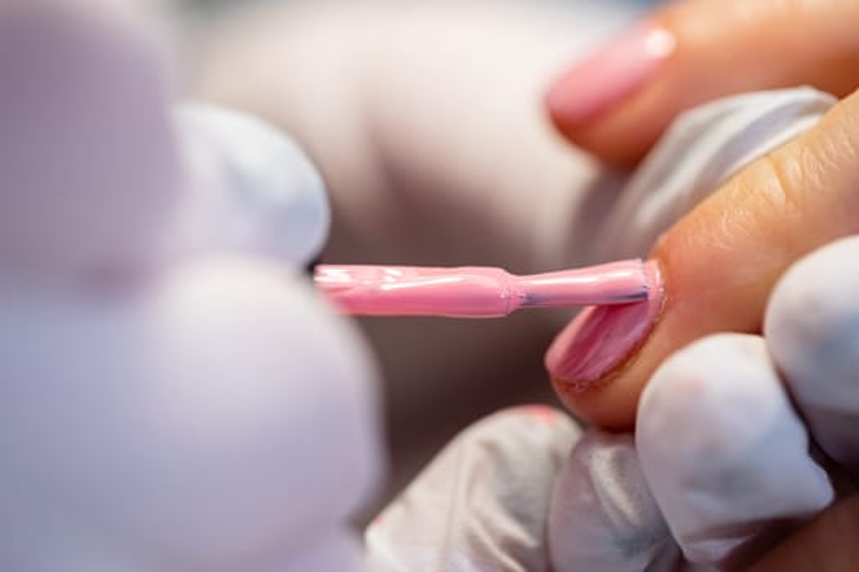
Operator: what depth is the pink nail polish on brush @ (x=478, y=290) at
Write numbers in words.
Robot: fourteen centimetres
